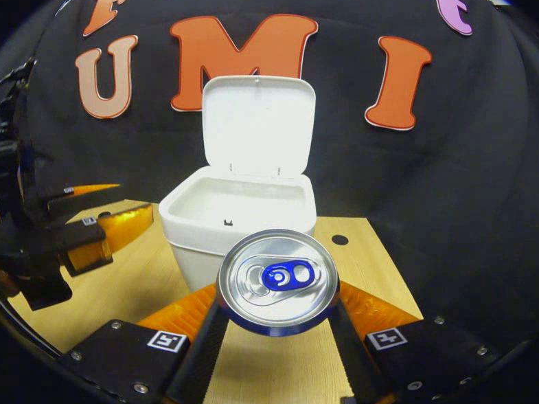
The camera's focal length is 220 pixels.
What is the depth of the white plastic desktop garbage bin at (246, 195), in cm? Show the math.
Physical size ≈ 20.9 cm
Edges: (180, 183), (309, 182)
Size in the image = √((309 - 180)² + (183 - 182)²) = 129 px
Distance = focal length · physical size / size in the image = 220 · 20.9 / 129 = 35.6 cm
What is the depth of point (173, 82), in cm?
44.3
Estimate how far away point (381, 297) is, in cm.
38.8
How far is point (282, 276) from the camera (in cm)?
9.9
